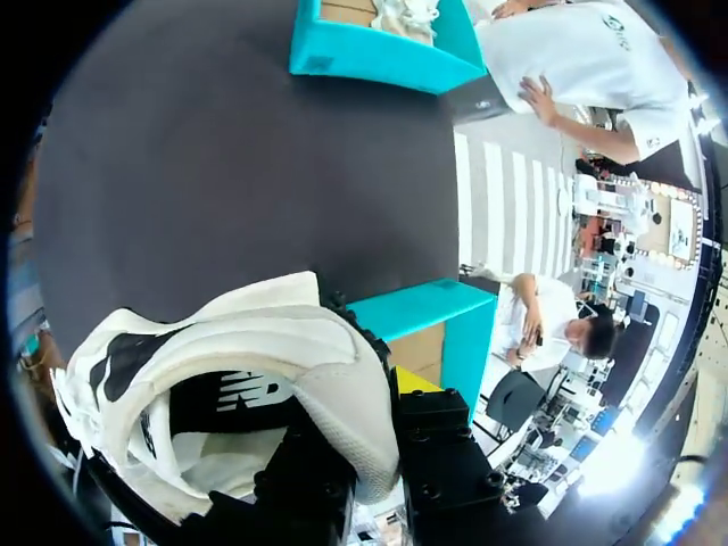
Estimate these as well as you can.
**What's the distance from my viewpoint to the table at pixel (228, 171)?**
0.267 metres, roughly.

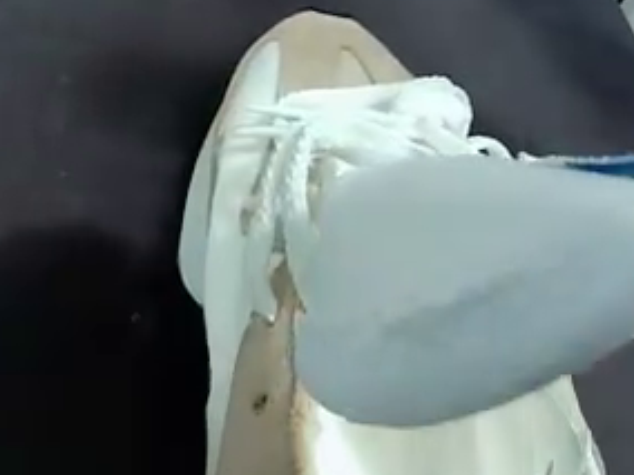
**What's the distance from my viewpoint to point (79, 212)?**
0.179 metres, roughly.

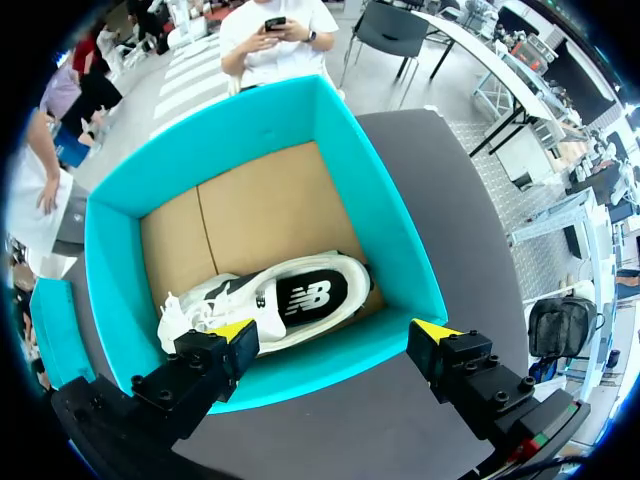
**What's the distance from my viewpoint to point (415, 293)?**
0.191 metres, roughly.

